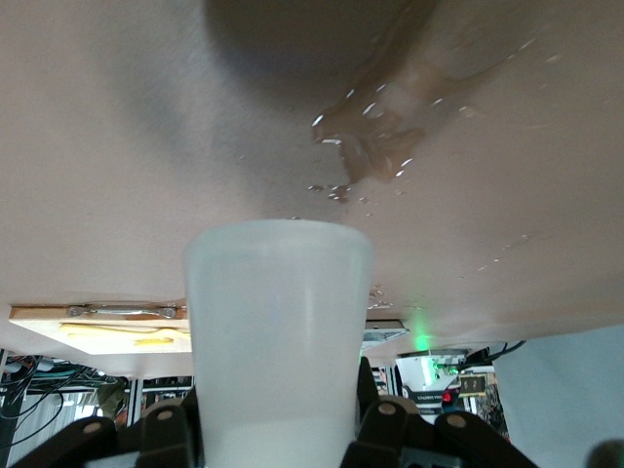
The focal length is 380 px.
(1) For my depth test, please say which of the spot at pixel (445,330) and the spot at pixel (328,214) is the farther object.
Solution: the spot at pixel (445,330)
(2) For my depth test, please say which of the spot at pixel (197,377) and the spot at pixel (448,112) is the farther object.
Solution: the spot at pixel (448,112)
(3) For my depth test, please say which of the spot at pixel (523,92) and the spot at pixel (458,357) is the farther object.
Solution: the spot at pixel (458,357)
(4) What's the distance from my viewpoint to the spot at pixel (452,47) (centimetres)?
Solution: 13.4 cm
(5) Say how far the spot at pixel (458,357) is from the spot at pixel (197,377). I need it in centimetres.
Solution: 124.7 cm
(6) dist the spot at pixel (523,92) to the spot at pixel (445,330) (centimetres)?
Solution: 71.8 cm
